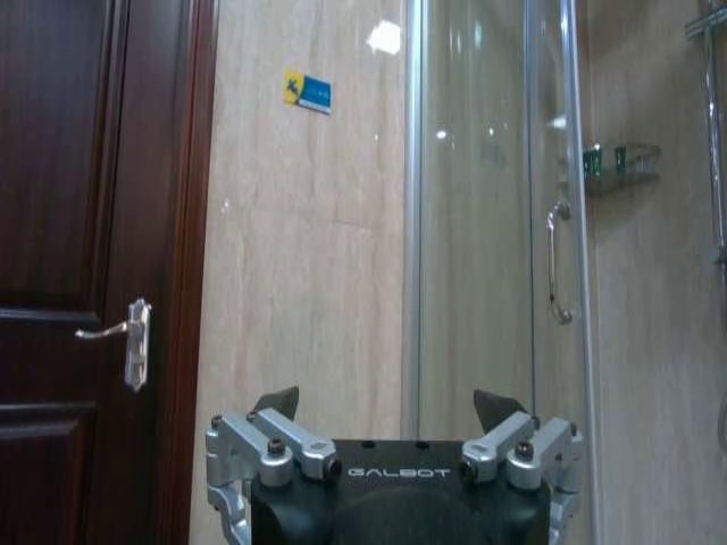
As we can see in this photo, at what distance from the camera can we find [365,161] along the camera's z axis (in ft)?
3.236

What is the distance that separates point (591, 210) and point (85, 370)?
1618mm

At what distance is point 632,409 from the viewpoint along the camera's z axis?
124.8 centimetres

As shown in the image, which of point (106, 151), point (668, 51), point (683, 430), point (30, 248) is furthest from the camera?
point (668, 51)

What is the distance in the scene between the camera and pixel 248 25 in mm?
884

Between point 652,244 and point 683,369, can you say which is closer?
point 683,369

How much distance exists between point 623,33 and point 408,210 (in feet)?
3.473

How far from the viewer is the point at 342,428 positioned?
901 mm

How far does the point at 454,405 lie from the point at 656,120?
108.6 centimetres

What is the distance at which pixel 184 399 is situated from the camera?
74.0 cm

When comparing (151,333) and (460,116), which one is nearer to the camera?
(151,333)

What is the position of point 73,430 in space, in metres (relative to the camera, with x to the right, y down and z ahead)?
(-0.604, 0.241, 0.749)

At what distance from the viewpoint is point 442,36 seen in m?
1.020

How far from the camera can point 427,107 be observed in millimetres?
1030

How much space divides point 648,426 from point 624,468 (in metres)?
0.139

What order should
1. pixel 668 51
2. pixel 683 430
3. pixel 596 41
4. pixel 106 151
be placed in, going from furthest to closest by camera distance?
1. pixel 596 41
2. pixel 668 51
3. pixel 683 430
4. pixel 106 151

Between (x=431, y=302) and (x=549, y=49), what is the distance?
0.485m

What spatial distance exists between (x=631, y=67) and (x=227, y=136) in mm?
1404

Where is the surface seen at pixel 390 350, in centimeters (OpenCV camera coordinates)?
(5.7, 14.9, 97.3)

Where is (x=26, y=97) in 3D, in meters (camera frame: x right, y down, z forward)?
(-0.709, -0.276, 0.765)

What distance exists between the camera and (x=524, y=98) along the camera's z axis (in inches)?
28.77

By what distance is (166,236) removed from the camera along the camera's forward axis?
2.768ft

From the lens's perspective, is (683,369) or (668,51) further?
(668,51)
